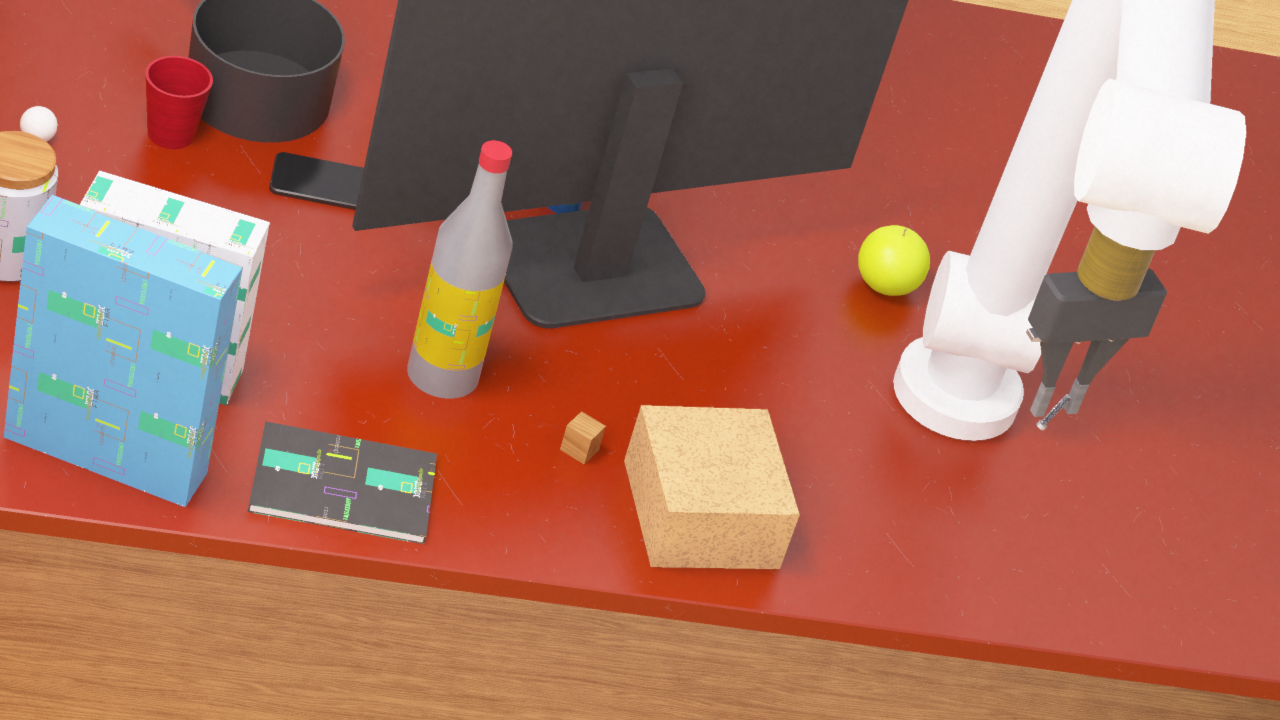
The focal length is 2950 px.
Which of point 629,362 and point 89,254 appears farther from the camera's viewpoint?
point 629,362

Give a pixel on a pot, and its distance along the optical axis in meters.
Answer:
(267, 66), 3.387 meters

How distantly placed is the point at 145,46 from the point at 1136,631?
129.7 centimetres

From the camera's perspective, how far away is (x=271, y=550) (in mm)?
2848

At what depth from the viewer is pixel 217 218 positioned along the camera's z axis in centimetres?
286.8

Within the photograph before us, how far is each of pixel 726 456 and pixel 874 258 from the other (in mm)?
432

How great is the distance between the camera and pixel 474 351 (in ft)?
9.895

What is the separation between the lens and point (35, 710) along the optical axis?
3.597 meters

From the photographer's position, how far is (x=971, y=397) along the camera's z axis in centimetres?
317.5

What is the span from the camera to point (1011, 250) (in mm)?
3035

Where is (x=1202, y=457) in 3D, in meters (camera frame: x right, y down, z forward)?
(0.620, 0.107, 3.249)

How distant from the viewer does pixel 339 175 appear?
128.53 inches

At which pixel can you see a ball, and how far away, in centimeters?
(39,122), 317.7 centimeters

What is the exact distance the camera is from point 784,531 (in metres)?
2.934

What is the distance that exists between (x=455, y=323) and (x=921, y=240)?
0.610m

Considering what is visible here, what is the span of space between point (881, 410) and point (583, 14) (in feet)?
1.824

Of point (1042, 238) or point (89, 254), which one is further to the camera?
point (1042, 238)

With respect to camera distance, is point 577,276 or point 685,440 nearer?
point 685,440

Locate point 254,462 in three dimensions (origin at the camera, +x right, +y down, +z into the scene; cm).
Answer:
(-38.2, 10.2, 292.0)
